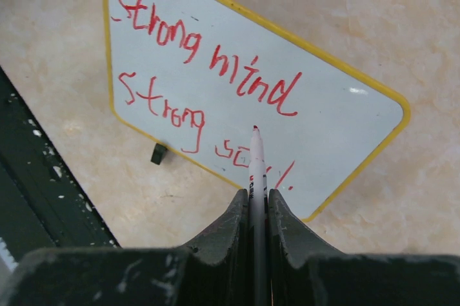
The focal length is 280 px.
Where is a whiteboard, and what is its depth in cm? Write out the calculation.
Location: (214, 74)
Edges: (106, 22), (363, 165)
Size in pixels = √((363 - 106)² + (165 - 22)²) = 294 px
Real size ≈ 29.7 cm
Distance = focal length × real size / size in pixels = 280 × 29.7 / 294 = 28.3 cm
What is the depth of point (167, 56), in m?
0.279
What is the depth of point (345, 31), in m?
0.418
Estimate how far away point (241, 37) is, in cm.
24.0
